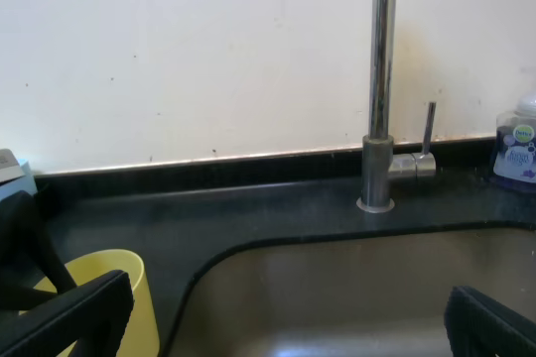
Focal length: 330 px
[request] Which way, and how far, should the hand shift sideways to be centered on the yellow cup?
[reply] Left 15.8 cm.
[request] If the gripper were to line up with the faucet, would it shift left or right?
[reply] Right.
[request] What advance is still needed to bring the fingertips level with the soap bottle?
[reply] 31.3 cm.
